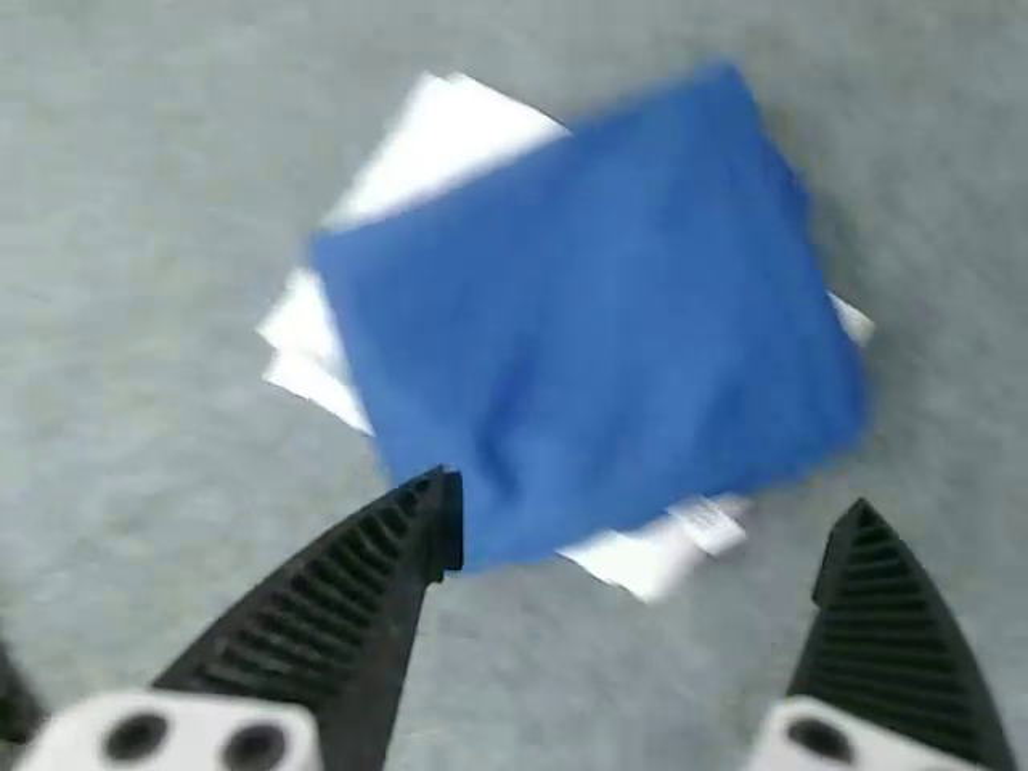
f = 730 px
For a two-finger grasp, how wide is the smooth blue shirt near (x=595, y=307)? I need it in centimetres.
The physical width of the smooth blue shirt near (x=595, y=307) comes out to 16.3 centimetres.
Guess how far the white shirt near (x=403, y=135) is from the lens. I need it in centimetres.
The distance between the lens and the white shirt near (x=403, y=135) is 28.9 centimetres.
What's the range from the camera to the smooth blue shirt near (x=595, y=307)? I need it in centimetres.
From where the picture was taken, the smooth blue shirt near (x=595, y=307) is about 25.4 centimetres away.
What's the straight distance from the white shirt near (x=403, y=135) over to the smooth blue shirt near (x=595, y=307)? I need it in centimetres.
From the white shirt near (x=403, y=135) to the smooth blue shirt near (x=595, y=307) it is 10.6 centimetres.
